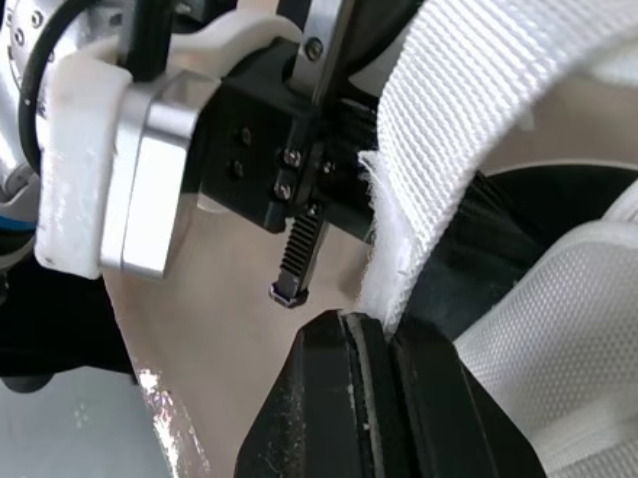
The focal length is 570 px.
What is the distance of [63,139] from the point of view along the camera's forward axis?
0.106m

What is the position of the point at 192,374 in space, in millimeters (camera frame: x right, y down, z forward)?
(-63, 68, 281)

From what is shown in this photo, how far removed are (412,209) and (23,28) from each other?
181 mm

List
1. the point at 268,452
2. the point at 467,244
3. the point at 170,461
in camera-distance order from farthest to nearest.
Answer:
the point at 170,461 → the point at 467,244 → the point at 268,452

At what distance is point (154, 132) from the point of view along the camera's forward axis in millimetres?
110

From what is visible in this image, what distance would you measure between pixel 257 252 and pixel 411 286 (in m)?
0.190

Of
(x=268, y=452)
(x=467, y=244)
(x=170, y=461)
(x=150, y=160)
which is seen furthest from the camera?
(x=170, y=461)

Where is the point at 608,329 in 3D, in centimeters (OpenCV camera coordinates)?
(6.2, 2.0, 12.2)

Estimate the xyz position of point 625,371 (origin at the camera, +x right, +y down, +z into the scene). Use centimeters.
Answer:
(6.3, 2.7, 11.5)

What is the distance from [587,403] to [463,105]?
0.250 feet

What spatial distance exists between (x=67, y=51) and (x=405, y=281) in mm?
155

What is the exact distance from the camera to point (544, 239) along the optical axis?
0.152m

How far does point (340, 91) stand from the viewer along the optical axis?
0.539ft

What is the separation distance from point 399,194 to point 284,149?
7.3cm

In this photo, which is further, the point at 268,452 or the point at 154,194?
the point at 154,194

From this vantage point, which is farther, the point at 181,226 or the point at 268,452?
the point at 181,226

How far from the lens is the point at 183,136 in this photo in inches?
4.36

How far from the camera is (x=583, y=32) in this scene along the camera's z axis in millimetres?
66

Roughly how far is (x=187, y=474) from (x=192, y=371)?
0.050 metres

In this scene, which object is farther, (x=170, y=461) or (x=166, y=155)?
(x=170, y=461)

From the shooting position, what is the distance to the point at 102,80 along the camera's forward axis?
0.107 meters

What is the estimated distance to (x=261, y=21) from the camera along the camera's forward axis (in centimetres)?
16.5

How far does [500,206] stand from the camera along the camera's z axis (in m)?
0.155
